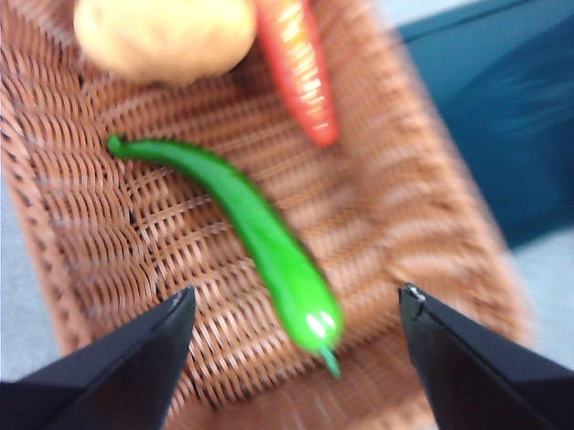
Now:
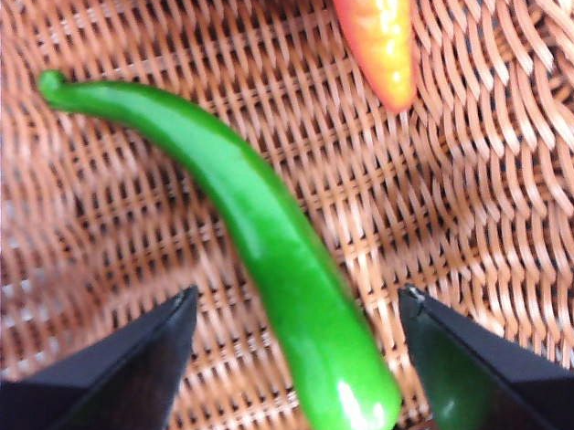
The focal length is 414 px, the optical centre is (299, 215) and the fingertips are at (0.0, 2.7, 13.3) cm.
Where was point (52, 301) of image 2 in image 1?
[121, 273]
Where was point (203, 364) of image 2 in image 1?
[218, 314]
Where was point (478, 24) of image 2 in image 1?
[361, 95]
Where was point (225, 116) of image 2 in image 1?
[222, 155]
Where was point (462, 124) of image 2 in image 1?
[363, 151]
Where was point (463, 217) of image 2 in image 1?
[376, 208]
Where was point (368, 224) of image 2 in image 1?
[320, 216]
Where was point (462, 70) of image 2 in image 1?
[357, 120]
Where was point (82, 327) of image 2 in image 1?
[139, 290]
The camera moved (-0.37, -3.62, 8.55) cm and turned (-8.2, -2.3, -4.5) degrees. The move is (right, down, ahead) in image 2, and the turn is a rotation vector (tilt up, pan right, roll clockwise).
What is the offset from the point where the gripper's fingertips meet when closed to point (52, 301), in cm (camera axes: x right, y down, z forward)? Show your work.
Match in image 1: (121, 273)
Lens distortion: small
Corrected for the turn = (121, 273) rotated by (8.2, 2.3, 4.5) degrees = (140, 200)
Disparity in y = 200 - 301 = -101 px
Pixels from centre = 200 - 215 = -15 px
Depth = (focal length * move down - pixels from centre * move ahead) / disparity = (414 * (-3.62) - (-15) * 8.55) / (-101) = (-1498.68 - (-128.25)) / (-101) = -1370.43 / (-101) = 13.6 cm
Right of the camera = (x - centre x) * depth / focal length = (52 - 299) * 13.6 / 414 = -8.1 cm
Down from the camera = (y - centre y) * depth / focal length = (301 - 215) * 13.6 / 414 = 2.8 cm
From the fingertips = (right, down, depth) - fingertips = (-8.1, 2.8, 13.6) - (0.0, 2.7, 13.3) = (-8.1, 0.1, 0.3) cm
Would the fingertips close on that exact spot? no
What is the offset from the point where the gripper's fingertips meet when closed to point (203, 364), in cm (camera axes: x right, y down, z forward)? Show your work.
Match in image 1: (218, 314)
Lens distortion: small
Corrected for the turn = (218, 314) rotated by (8.2, 2.3, 4.5) degrees = (232, 247)
Disparity in y = 247 - 364 = -117 px
Pixels from centre = 247 - 215 = 32 px
Depth = (focal length * move down - pixels from centre * move ahead) / disparity = (414 * (-3.62) - 32 * 8.55) / (-117) = (-1498.68 - 273.6) / (-117) = -1772.28 / (-117) = 15.1 cm
Right of the camera = (x - centre x) * depth / focal length = (203 - 299) * 15.1 / 414 = -3.5 cm
Down from the camera = (y - centre y) * depth / focal length = (364 - 215) * 15.1 / 414 = 5.4 cm
From the fingertips = (right, down, depth) - fingertips = (-3.5, 5.4, 15.1) - (0.0, 2.7, 13.3) = (-3.5, 2.7, 1.8) cm
Would the fingertips close on that exact spot? no
